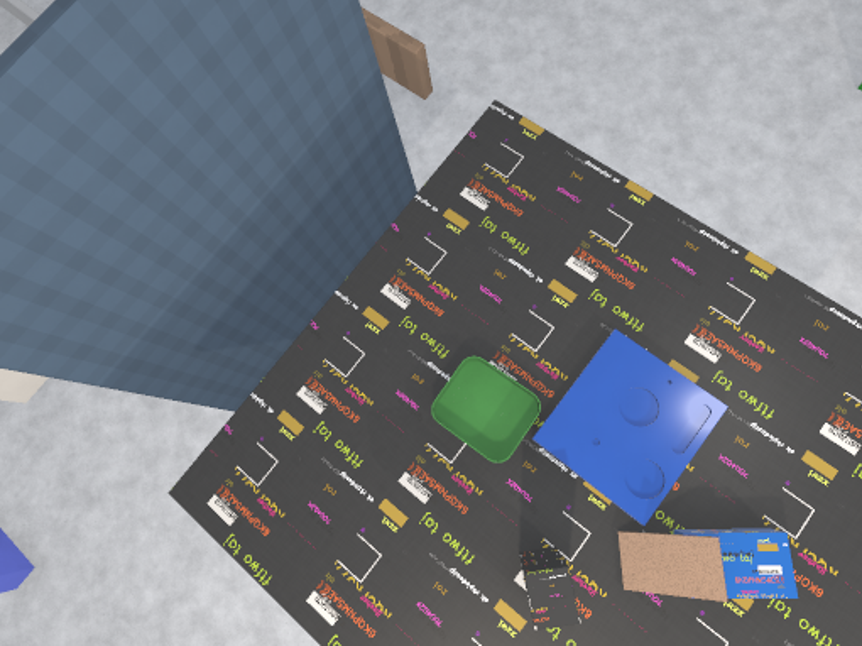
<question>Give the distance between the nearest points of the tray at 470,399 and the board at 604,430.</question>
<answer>Roughly 0.4 inches.</answer>
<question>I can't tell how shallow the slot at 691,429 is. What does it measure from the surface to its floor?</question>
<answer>Roughly 0.2 inches.</answer>
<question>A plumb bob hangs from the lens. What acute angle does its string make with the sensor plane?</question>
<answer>Roughly 74°.</answer>
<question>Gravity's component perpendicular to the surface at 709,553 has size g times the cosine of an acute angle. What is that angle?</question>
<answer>Roughly 31°.</answer>
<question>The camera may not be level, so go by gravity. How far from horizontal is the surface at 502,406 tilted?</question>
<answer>Roughly 0°.</answer>
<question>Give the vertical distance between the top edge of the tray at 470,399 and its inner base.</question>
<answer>Roughly 0.9 inches.</answer>
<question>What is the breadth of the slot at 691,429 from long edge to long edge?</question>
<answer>Roughly 0.6 inches.</answer>
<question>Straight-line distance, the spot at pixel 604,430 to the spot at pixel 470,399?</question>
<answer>Roughly 6.2 inches.</answer>
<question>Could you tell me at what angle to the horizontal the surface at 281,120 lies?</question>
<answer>Roughly 90°.</answer>
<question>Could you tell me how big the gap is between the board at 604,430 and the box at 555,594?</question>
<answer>Roughly 3.1 inches.</answer>
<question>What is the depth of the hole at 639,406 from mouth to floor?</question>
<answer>Roughly 0.2 inches.</answer>
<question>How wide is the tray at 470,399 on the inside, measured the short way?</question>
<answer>Roughly 3.5 inches.</answer>
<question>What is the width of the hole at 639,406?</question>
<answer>Roughly 1.8 inches.</answer>
